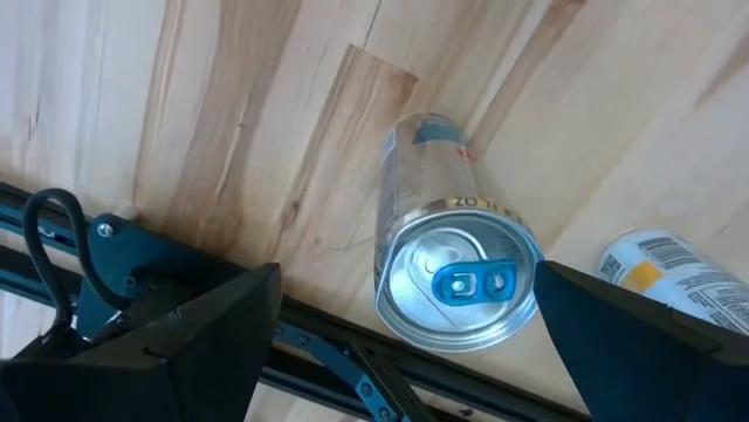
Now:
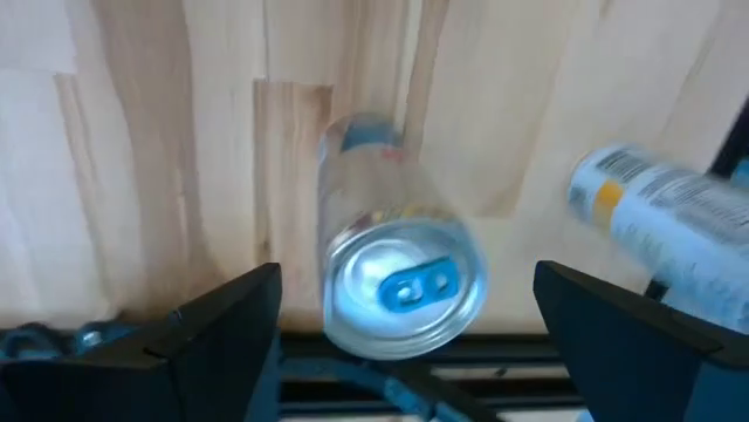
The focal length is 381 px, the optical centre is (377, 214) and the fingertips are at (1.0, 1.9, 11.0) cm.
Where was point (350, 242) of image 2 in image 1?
[421, 220]
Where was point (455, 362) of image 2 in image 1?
[433, 386]
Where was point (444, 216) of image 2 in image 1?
[514, 218]
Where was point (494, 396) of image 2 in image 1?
out of view
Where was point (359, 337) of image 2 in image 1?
[399, 318]
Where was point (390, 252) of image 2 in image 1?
[456, 241]
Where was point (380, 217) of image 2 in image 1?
[455, 204]
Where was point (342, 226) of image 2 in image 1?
[413, 200]
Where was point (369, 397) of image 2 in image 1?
[337, 387]
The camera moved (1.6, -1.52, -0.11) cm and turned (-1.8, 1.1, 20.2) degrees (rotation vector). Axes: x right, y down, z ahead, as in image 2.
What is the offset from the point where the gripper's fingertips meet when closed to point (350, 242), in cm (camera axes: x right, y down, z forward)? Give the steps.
Same point in image 1: (421, 220)
Lens distortion: small
With the camera's turn undone = (421, 220) rotated by (1.8, -1.1, -20.2) degrees = (411, 194)
Disparity in x = 411 - 350 = 61 px
Pixels from centre = 411 - 377 = 34 px
Depth = (focal length * move right - pixels from centre * move ahead) / disparity = (381 * 1.6 - 34 * (-0.11)) / 61 = (609.6 - (-3.74)) / 61 = 613.34 / 61 = 10.1 cm
Right of the camera = (x - centre x) * depth / focal length = (350 - 377) * 10.1 / 381 = -0.7 cm
Down from the camera = (y - centre y) * depth / focal length = (242 - 214) * 10.1 / 381 = 0.7 cm
Offset = (right, down, depth) - fingertips = (-0.7, 0.7, 10.1) - (1.0, 1.9, 11.0) = (-1.7, -1.2, -0.9) cm
Between the fingers? maybe
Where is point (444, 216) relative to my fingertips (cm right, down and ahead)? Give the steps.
Same point in image 1: (514, 218)
Lens distortion: small
With the camera's turn undone = (514, 218) rotated by (1.8, -1.1, -20.2) degrees = (497, 160)
Disparity in y = 160 - 216 = -56 px
Pixels from centre = 160 - 214 = -54 px
Depth = (focal length * move down - pixels from centre * move ahead) / disparity = (381 * (-1.52) - (-54) * (-0.11)) / (-56) = (-579.12 - 5.94) / (-56) = -585.06 / (-56) = 10.4 cm
Right of the camera = (x - centre x) * depth / focal length = (444 - 377) * 10.4 / 381 = 1.8 cm
Down from the camera = (y - centre y) * depth / focal length = (216 - 214) * 10.4 / 381 = 0.1 cm
Offset = (right, down, depth) - fingertips = (1.8, 0.1, 10.4) - (1.0, 1.9, 11.0) = (0.8, -1.8, -0.6) cm
Between the fingers? no
